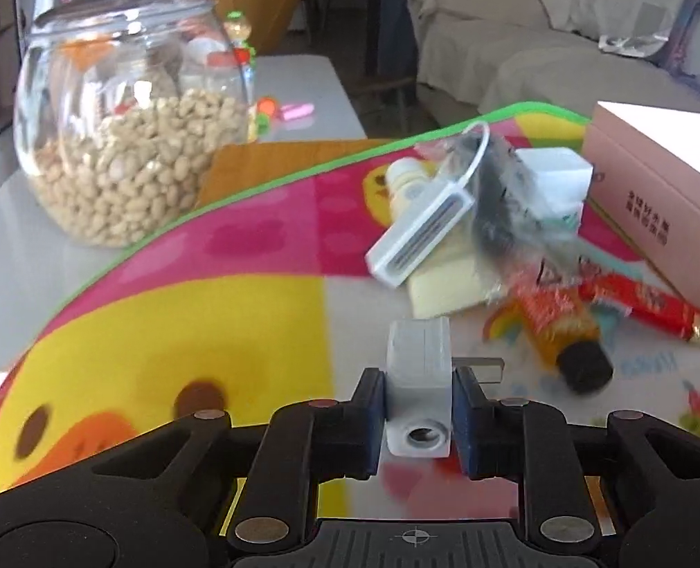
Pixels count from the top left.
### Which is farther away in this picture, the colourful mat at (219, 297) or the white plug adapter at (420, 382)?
colourful mat

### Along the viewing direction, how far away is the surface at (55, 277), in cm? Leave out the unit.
47.9

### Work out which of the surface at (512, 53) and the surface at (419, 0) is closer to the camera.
surface at (512, 53)

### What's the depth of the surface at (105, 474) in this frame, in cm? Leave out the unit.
7.2

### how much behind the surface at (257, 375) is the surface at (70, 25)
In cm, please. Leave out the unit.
19.8

